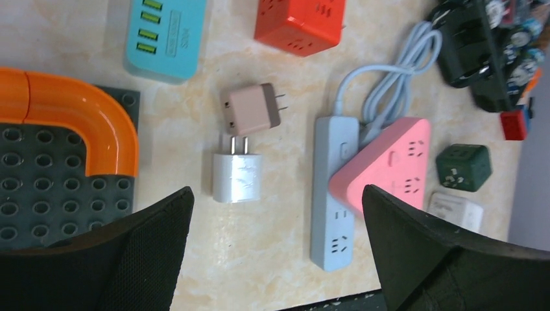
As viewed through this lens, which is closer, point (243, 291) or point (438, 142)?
point (243, 291)

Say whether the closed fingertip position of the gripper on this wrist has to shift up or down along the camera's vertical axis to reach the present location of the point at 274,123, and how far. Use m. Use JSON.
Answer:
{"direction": "up", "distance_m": 0.049}

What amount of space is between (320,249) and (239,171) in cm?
13.8

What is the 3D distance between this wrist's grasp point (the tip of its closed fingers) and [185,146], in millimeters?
130

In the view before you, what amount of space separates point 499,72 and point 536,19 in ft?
0.42

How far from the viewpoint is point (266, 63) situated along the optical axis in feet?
0.92

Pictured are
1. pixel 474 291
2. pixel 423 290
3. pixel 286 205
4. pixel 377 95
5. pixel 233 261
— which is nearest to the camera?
pixel 474 291

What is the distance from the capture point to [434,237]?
83mm

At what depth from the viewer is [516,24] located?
17.68 inches

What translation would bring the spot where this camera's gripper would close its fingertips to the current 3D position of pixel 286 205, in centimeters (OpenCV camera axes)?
(0.7, 3.5, 15.8)

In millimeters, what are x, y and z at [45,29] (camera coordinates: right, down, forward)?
(-160, -86, 190)

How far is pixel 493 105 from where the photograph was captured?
484mm

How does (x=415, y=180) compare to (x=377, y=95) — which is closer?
(x=415, y=180)

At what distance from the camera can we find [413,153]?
30.7 cm

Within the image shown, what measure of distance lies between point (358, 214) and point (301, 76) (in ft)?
0.53

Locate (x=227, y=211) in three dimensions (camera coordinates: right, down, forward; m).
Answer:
(-0.050, 0.054, 0.272)

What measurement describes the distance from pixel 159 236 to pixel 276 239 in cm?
21.5

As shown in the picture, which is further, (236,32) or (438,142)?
(438,142)

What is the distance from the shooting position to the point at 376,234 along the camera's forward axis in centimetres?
12.8

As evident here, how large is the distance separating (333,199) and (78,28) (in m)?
0.27

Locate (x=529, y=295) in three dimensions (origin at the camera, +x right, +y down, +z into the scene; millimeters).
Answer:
(50, 28, 56)

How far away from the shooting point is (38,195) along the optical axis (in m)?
0.19

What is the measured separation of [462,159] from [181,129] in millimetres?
405

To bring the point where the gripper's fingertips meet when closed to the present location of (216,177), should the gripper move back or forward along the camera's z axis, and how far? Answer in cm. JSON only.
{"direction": "forward", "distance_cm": 9.7}

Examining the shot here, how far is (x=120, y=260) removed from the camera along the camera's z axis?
0.08 m

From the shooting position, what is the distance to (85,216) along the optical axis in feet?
0.66

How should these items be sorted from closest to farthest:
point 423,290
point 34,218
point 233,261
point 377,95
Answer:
point 423,290 → point 34,218 → point 233,261 → point 377,95
